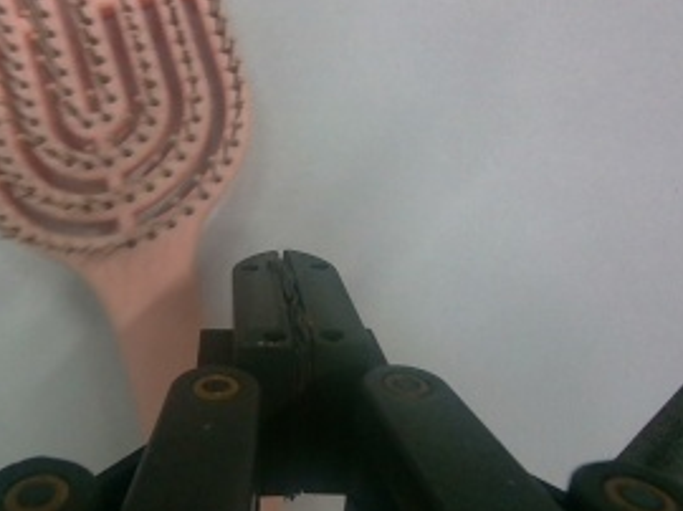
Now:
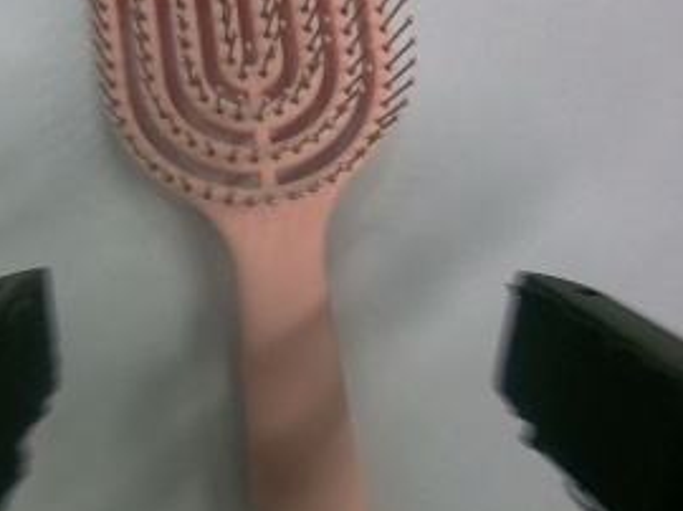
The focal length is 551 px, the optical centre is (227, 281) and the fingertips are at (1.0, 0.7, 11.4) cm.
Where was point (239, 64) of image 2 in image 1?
[82, 114]
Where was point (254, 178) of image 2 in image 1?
[112, 224]
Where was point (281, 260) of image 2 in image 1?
[149, 298]
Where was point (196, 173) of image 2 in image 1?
[55, 228]
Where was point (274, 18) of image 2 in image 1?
[110, 62]
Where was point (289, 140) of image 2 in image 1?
[141, 179]
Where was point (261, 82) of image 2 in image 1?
[107, 126]
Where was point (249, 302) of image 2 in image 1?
[124, 341]
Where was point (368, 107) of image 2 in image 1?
[221, 130]
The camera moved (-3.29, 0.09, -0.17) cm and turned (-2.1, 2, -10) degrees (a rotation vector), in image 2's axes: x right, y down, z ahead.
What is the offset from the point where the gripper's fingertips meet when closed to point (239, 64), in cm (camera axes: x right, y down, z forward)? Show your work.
Match in image 1: (82, 114)
Lens distortion: small
Corrected for the turn = (82, 114) rotated by (2.1, -2, 10) degrees = (93, 65)
Parallax in x = 93 - 239 = -146 px
Pixels from centre = 93 - 227 = -134 px
Depth = (focal length * move right - pixels from centre * move ahead) / parallax = (551 * (-3.29) - (-134) * (-0.17)) / (-146) = (-1812.79 - 22.78) / (-146) = -1835.57 / (-146) = 12.6 cm
Right of the camera = (x - centre x) * depth / focal length = (239 - 227) * 12.6 / 551 = 0.3 cm
Down from the camera = (y - centre y) * depth / focal length = (64 - 281) * 12.6 / 551 = -5.0 cm
Offset = (right, down, depth) - fingertips = (0.3, -5.0, 12.6) - (1.0, 0.7, 11.4) = (-0.7, -5.7, 1.2) cm
Is that point where the fingertips would close? no
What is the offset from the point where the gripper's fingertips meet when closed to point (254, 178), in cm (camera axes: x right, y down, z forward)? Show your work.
Match in image 1: (112, 224)
Lens distortion: small
Corrected for the turn = (112, 224) rotated by (2.1, -2, 10) degrees = (105, 182)
Parallax in x = 105 - 254 = -149 px
Pixels from centre = 105 - 227 = -122 px
Depth = (focal length * move right - pixels from centre * move ahead) / parallax = (551 * (-3.29) - (-122) * (-0.17)) / (-149) = (-1812.79 - 20.74) / (-149) = -1833.53 / (-149) = 12.3 cm
Right of the camera = (x - centre x) * depth / focal length = (254 - 227) * 12.3 / 551 = 0.6 cm
Down from the camera = (y - centre y) * depth / focal length = (178 - 281) * 12.3 / 551 = -2.3 cm
Offset = (right, down, depth) - fingertips = (0.6, -2.3, 12.3) - (1.0, 0.7, 11.4) = (-0.4, -3.0, 0.9) cm
Is that point where the fingertips would close? no
